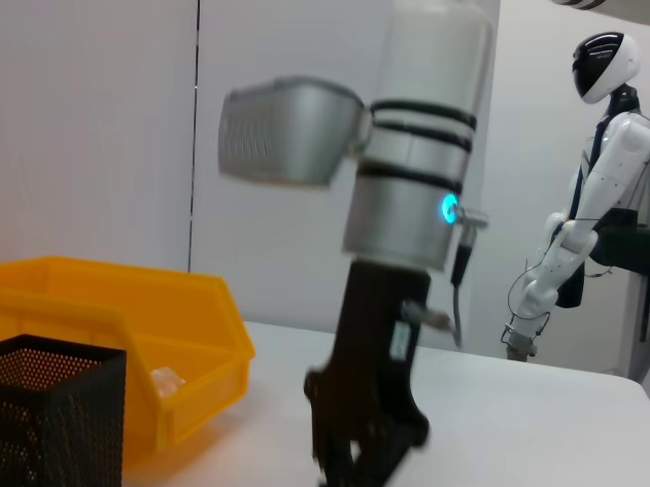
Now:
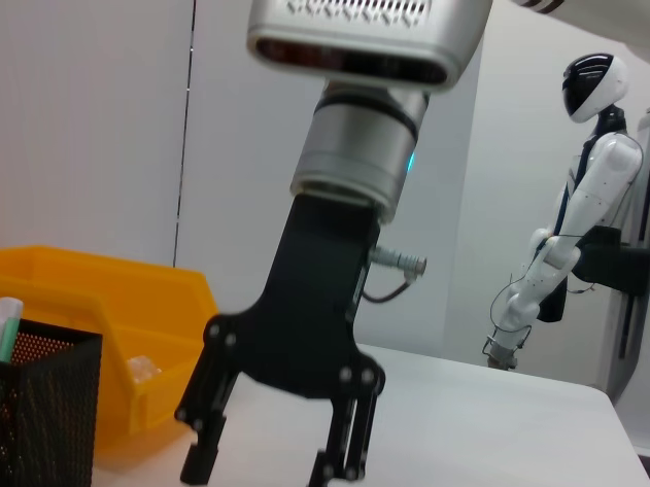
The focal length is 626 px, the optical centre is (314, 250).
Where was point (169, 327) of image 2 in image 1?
[190, 335]
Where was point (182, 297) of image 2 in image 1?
[203, 303]
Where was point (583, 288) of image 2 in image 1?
[601, 272]
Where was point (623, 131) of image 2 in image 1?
[637, 110]
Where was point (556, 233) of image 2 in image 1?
[572, 217]
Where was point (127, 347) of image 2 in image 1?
[148, 358]
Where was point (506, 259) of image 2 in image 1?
[520, 246]
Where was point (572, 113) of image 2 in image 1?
[583, 94]
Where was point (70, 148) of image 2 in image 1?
[80, 154]
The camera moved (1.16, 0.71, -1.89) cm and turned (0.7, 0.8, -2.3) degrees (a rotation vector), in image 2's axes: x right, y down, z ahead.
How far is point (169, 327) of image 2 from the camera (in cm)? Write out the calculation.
Same point in image 1: (190, 335)
Lens distortion: small
With the camera's turn undone = (190, 335) rotated by (-0.7, -0.8, 2.3) degrees = (177, 338)
Parallax in y = 338 - 327 = 11 px
Pixels from centre = 338 - 250 = 88 px
Depth = (focal length * move down - pixels from centre * move ahead) / parallax = (626 * 0.71 - 88 * (-1.89)) / 11 = (444.46 - (-166.32)) / 11 = 610.78 / 11 = 55.5 cm
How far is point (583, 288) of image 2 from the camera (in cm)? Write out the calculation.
Same point in image 1: (601, 272)
Lens distortion: small
With the camera's turn undone = (601, 272) rotated by (-0.7, -0.8, 2.3) degrees = (589, 291)
Parallax in x = 589 - 583 = 6 px, too small to triangulate
Estimated depth ≈ 240.3 cm
